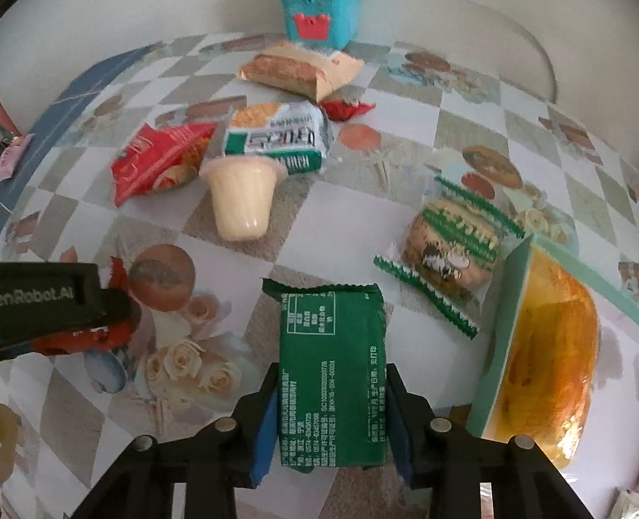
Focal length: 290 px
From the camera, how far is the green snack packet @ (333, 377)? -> around 3.7 inches
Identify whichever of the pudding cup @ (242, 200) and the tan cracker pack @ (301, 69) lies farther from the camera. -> the tan cracker pack
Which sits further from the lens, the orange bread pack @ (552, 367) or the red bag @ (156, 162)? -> the red bag
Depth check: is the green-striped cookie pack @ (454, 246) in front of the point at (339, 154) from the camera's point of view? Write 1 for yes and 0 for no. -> 1
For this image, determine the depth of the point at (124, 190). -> around 5.1 inches
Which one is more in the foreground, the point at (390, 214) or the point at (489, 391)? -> the point at (489, 391)
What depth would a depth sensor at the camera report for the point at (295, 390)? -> around 3.7 inches
